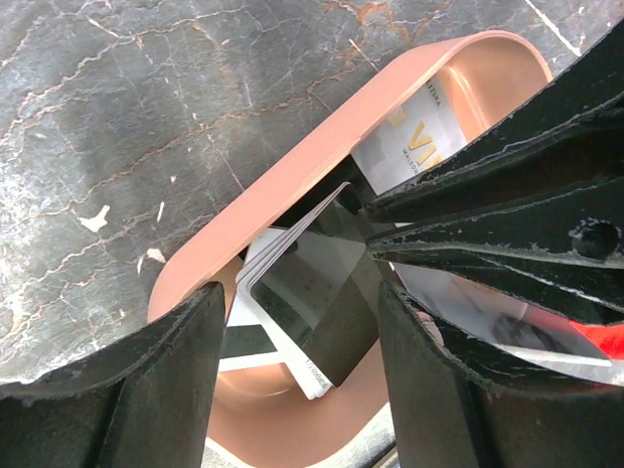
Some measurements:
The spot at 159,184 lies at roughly 0.161 m from the camera.
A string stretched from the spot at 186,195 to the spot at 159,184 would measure 0.011 m.
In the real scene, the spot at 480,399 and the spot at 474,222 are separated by 0.063 m, point to point.
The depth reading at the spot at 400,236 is 0.139 m.
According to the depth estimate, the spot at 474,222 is 0.117 m from the camera.
